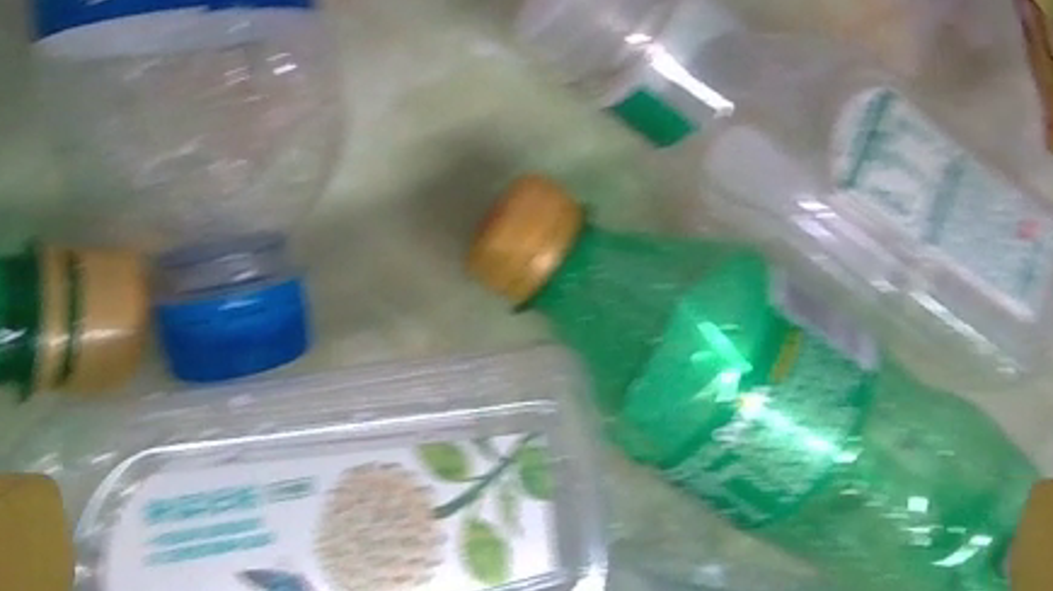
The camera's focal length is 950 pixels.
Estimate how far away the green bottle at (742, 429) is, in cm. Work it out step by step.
Real size: about 4.7 cm
Edge pixels: (697, 493), (813, 329)
Apparent size = sqrt((813 - 697)^2 + (493 - 329)^2) = 201 px
Depth = focal length * real size / apparent size = 950 * 4.7 / 201 = 22.2 cm
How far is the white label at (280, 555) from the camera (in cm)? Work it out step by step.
Real size: about 7.8 cm
Edge pixels: (97, 580), (551, 519)
Apparent size = sqrt((551 - 97)^2 + (580 - 519)^2) = 458 px
Depth = focal length * real size / apparent size = 950 * 7.8 / 458 = 16.2 cm
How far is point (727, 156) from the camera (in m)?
0.237
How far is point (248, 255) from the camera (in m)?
0.193
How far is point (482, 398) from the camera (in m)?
0.181
